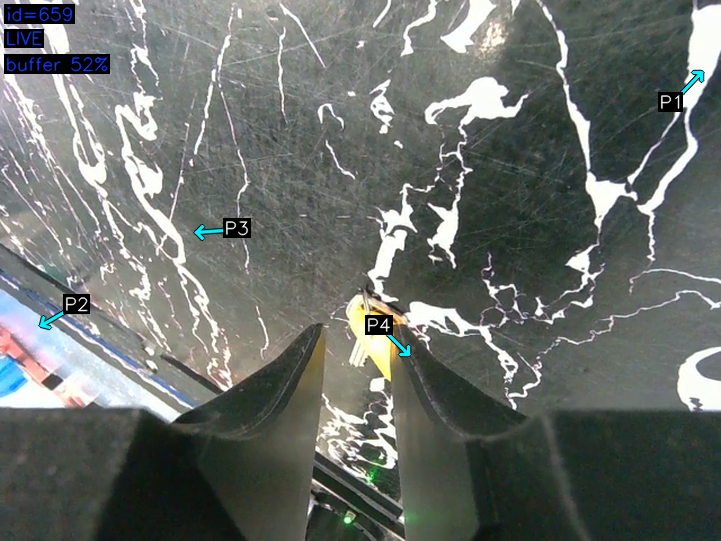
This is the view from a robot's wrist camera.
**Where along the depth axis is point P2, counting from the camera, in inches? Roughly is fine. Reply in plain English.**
Somewhere near 23 in.

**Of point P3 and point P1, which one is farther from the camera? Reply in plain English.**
That would be point P3.

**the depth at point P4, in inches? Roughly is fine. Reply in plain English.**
Around 4 in.

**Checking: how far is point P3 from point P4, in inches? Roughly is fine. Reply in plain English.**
Approximately 5 in.

